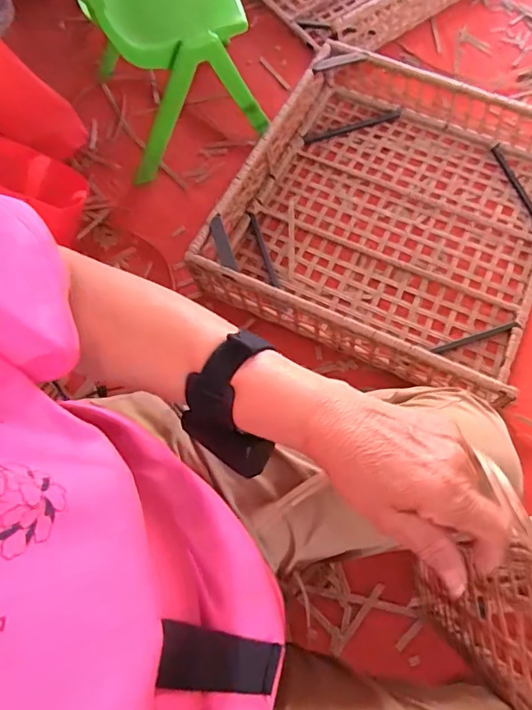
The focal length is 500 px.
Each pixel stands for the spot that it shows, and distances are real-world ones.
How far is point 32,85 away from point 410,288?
2.651 ft

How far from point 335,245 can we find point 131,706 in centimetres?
89.2

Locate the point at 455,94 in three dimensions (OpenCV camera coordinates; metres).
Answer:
(0.410, -0.567, 0.999)

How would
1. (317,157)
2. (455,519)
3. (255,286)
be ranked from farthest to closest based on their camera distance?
(317,157) > (255,286) > (455,519)

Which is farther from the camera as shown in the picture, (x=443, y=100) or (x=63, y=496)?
(x=443, y=100)

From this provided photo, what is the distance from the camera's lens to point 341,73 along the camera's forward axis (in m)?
1.09

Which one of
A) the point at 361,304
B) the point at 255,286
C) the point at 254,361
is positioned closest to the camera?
the point at 254,361

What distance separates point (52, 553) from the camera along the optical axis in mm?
241

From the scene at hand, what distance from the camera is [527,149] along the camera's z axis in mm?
1006

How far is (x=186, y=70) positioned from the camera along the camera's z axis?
0.90m

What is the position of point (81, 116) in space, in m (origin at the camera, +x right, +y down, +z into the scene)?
(-0.418, -0.557, 1.192)

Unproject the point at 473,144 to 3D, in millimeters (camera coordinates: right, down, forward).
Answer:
(475, -484, 1056)

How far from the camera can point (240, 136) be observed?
109.3cm

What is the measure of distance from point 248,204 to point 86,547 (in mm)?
882

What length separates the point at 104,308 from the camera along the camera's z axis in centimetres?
34.6

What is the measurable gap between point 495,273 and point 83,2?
86.9 centimetres

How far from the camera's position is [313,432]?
0.31m

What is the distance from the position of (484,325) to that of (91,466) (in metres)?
0.84

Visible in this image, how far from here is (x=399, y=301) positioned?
97.2 cm

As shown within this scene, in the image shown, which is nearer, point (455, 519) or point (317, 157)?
point (455, 519)

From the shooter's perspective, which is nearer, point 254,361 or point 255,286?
point 254,361

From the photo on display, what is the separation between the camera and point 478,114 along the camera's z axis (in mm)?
1017

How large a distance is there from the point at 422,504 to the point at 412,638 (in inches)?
25.13
